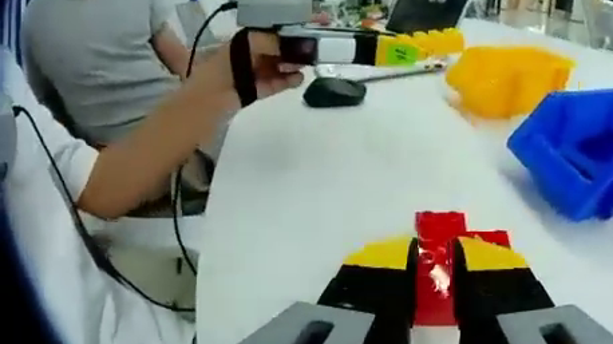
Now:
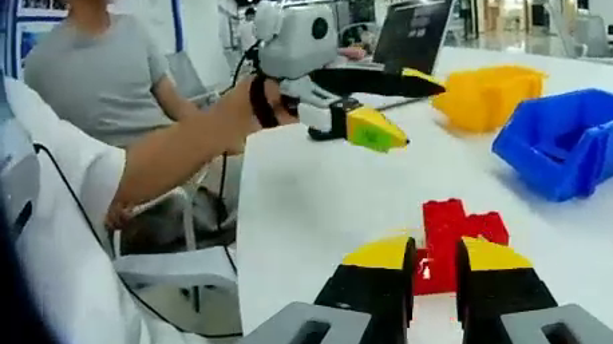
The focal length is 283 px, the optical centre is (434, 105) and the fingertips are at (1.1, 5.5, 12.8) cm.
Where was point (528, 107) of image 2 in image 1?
[556, 102]
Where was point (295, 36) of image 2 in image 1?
out of view
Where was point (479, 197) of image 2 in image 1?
[486, 208]
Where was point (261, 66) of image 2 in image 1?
[242, 17]
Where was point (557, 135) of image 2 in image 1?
[581, 139]
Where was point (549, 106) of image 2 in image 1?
[578, 103]
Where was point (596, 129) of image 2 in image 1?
out of view
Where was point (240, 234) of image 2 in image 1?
[209, 209]
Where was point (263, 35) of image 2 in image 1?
out of view
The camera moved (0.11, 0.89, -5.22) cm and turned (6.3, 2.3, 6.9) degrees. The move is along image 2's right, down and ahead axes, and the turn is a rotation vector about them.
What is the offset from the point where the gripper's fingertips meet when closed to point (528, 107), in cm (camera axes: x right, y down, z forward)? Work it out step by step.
Match in image 1: (556, 102)
Lens distortion: too large to triangulate
Depth by eye ≈ 31.5 cm
Right of the camera ≈ 10.9 cm
Down from the camera ≈ 0.2 cm
From the fingertips = (right, down, depth) − fingertips = (10.9, 0.2, 31.5) − (1.1, 5.5, 12.8) = (9.8, -5.3, 18.7) cm
Between the fingers? no
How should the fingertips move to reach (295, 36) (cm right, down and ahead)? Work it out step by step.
Match in image 1: out of view, so can't triangulate
Depth by eye ≈ 23.2 cm
Right of the camera ≈ -12.7 cm
Down from the camera ≈ -6.3 cm
From the fingertips = (right, down, depth) − fingertips = (-12.7, -6.3, 23.2) − (1.1, 5.5, 12.8) = (-13.8, -11.8, 10.4) cm
Between the fingers? no
